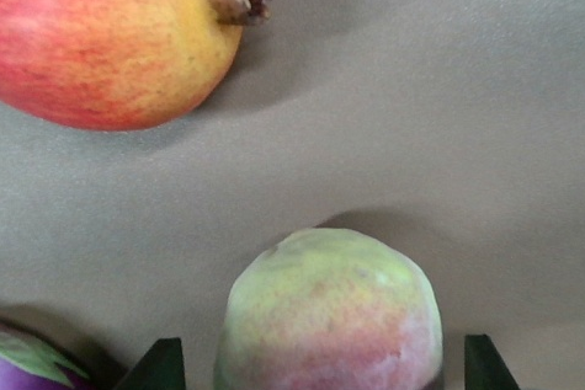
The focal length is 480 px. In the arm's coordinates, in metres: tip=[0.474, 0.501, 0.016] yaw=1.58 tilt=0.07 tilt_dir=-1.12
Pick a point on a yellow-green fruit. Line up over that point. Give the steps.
Yellow-green fruit: pixel (330, 347)
Spot straight below the gripper: (325, 345)
Offset right in the picture ≈ 0.007 m
Offset up in the picture ≈ 0.022 m
Picture right, in the arm's axes = (cos(yaw), sin(yaw)) = (cos(1.58), sin(1.58)) = (-0.009, 1.000)
Picture up, in the arm's axes = (-sin(yaw), cos(yaw)) = (-1.000, -0.009)
Move = offset right × picture right + offset up × picture up = 0.007 × (-0.009, 1.000) + 0.022 × (-1.000, -0.009) = (-0.022, 0.007) m
Goal = tip + move = (0.474, 0.501) + (-0.022, 0.007) = (0.452, 0.508) m
Distance to move = √((-0.022)² + 0.007²) = 0.023 m
Lined up to begin with (within 0.02 m)? 0.023 ≥ 0.02, so no
